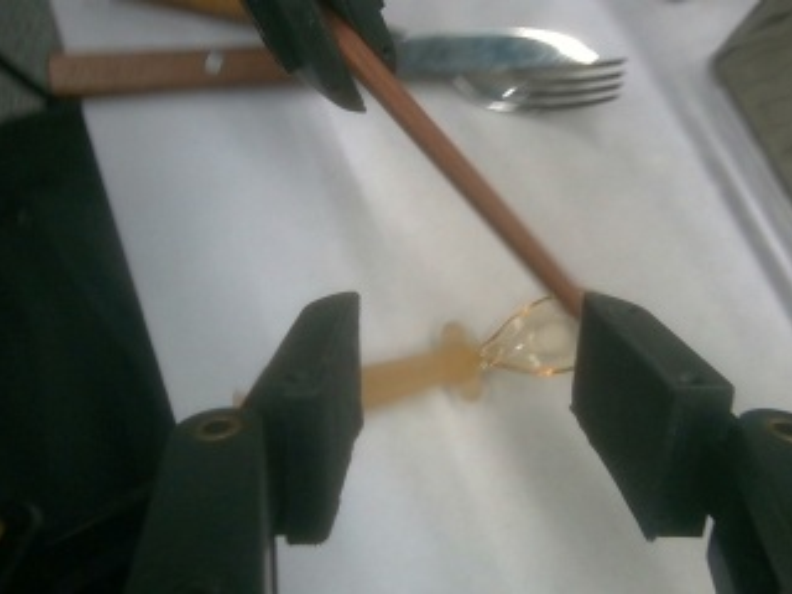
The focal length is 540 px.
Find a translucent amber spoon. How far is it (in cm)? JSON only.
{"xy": [530, 347], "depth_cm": 19.3}
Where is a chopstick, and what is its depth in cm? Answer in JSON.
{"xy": [367, 68], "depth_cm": 15.1}
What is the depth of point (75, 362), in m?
0.213
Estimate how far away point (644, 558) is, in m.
0.181
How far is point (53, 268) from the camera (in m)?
0.241
